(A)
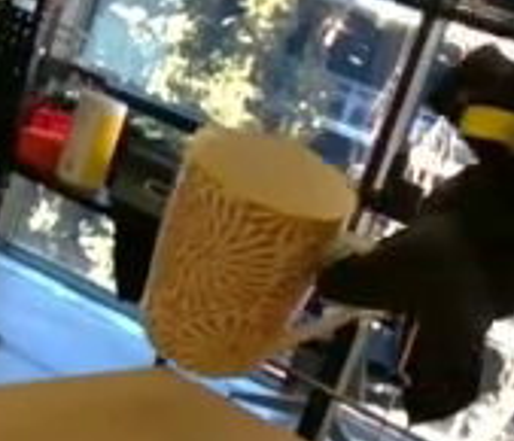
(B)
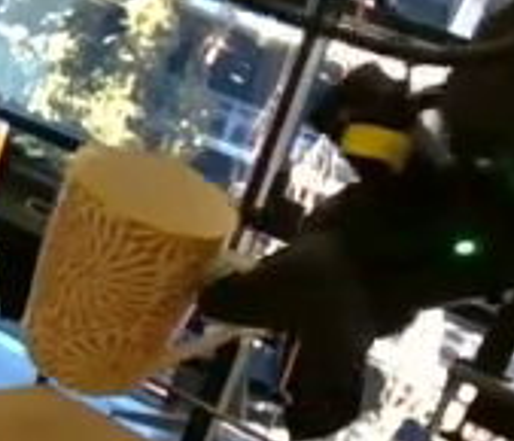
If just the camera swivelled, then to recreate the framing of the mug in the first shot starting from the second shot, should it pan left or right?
left
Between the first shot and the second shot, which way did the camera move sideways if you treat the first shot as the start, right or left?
right
